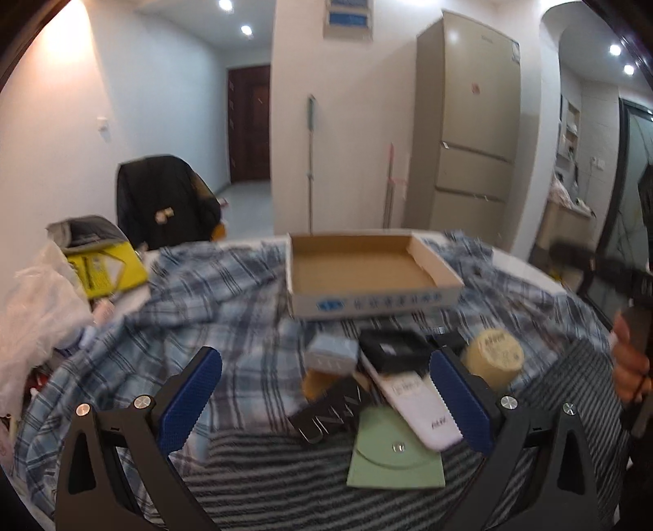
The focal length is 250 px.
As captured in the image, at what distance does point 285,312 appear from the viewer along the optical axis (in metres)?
0.327

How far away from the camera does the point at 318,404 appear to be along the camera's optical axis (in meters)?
0.189

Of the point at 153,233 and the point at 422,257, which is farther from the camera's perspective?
the point at 153,233

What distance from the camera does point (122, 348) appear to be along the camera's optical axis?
22.8 cm

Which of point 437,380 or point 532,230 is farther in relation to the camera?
point 532,230

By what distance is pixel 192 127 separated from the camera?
2410 millimetres

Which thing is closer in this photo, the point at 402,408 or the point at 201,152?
the point at 402,408

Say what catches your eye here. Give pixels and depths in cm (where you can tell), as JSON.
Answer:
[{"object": "white plastic bag", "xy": [37, 311]}, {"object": "round cream tin", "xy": [494, 358], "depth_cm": 20.8}, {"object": "yellow box", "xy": [104, 270]}, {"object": "empty cardboard tray", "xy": [369, 282], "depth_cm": 39.4}, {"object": "green pouch", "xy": [393, 454], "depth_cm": 15.2}, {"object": "grey-blue box", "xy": [331, 354], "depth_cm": 22.0}]

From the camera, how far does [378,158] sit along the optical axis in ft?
5.048

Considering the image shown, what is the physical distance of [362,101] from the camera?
1328 millimetres

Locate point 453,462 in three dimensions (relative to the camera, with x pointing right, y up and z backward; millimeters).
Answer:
(102, -149, -140)

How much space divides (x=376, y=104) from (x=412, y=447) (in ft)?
5.709

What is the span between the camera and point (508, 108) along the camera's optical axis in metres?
0.873

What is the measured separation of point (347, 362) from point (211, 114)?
13.057 ft

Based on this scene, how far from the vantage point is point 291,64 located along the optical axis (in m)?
1.175

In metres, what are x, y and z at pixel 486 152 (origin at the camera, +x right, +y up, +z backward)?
(0.872, 0.674, -1.042)

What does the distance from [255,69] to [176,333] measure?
4.518 m

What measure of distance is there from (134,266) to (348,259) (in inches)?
16.59
